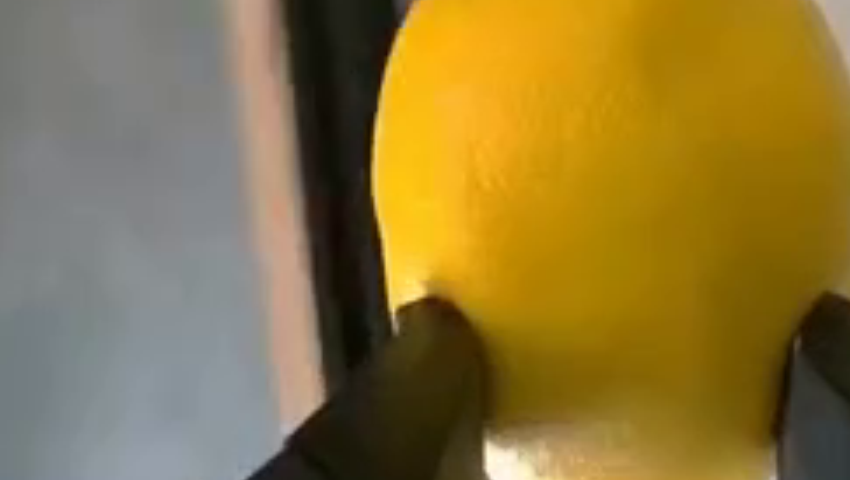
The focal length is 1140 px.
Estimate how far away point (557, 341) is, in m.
0.100
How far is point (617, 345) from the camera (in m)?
0.099
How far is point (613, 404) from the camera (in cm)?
10.0
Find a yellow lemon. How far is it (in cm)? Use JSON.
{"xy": [613, 159], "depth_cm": 9.7}
